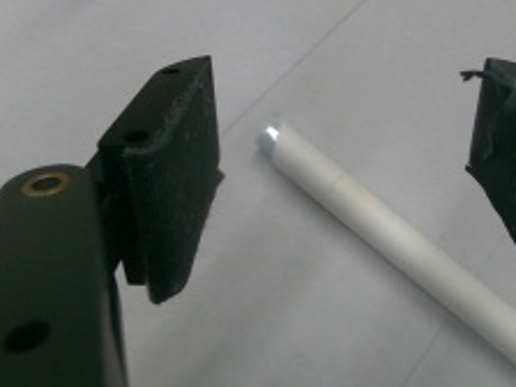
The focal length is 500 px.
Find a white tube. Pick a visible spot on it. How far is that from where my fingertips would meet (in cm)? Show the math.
Where the fingertips would meet: pixel (335, 121), depth ~ 10.8 cm
White tube: pixel (335, 190), depth ~ 15.3 cm
Forward = object depth - fingertip depth = 15.3 - 10.8 = 4.5 cm
Right of the fingertips ~ 0.2 cm
Down from the fingertips ~ 1.9 cm
Total distance = sqrt(forward**2 + right**2 + down**2) = sqrt(4.5**2 + 0.2**2 + 1.9**2) = 4.9 cm
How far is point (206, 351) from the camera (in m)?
0.141
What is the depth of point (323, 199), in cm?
15.5
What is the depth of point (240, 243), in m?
0.154
